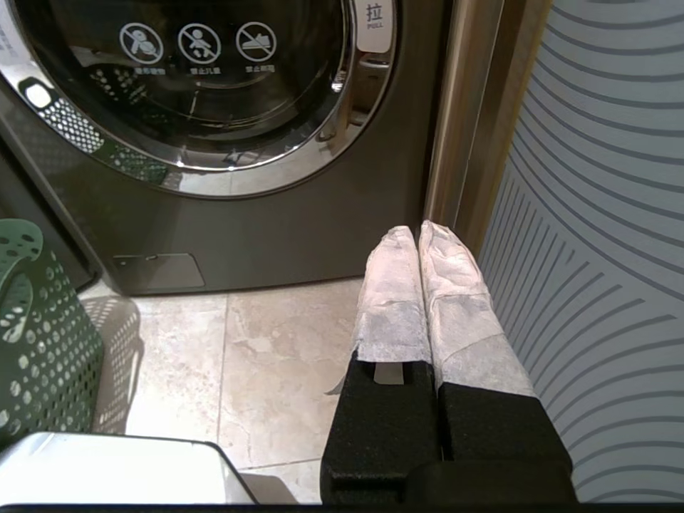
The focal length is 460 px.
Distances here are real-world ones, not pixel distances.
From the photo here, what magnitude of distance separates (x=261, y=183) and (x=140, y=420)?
0.50 meters

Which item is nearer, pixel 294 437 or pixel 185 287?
pixel 294 437

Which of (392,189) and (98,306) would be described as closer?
(392,189)

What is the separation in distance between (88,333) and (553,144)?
34.78 inches

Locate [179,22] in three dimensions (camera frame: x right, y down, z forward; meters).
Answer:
(-0.211, -0.306, 0.615)

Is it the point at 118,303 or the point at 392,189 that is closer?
the point at 392,189

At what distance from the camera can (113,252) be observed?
0.94 meters

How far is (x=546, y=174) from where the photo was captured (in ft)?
0.96

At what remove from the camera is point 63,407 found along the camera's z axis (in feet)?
2.52

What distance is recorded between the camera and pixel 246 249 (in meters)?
0.95

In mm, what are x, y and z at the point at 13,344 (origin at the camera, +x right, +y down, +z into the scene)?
(-442, 119, 649)

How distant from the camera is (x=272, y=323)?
3.314ft

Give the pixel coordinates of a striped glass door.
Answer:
[670,213]

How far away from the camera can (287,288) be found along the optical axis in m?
1.07

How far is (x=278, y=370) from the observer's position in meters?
0.94

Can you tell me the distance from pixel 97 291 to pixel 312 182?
0.59 m

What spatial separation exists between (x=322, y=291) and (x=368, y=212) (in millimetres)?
245

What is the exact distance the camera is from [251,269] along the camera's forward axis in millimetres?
998
